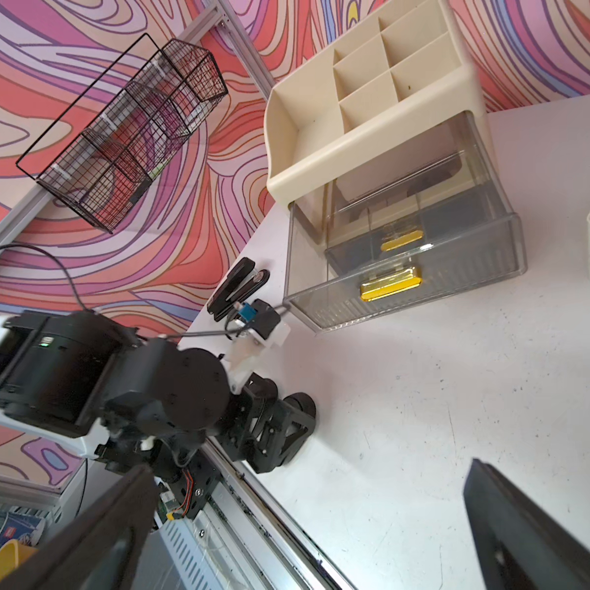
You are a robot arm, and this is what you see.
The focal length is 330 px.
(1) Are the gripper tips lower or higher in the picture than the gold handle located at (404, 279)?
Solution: The gripper tips are lower in the picture.
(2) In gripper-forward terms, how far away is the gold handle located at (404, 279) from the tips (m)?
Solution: That'd be 0.173 m.
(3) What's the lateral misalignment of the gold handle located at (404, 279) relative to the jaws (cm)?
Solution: Just about 6.8 cm right.
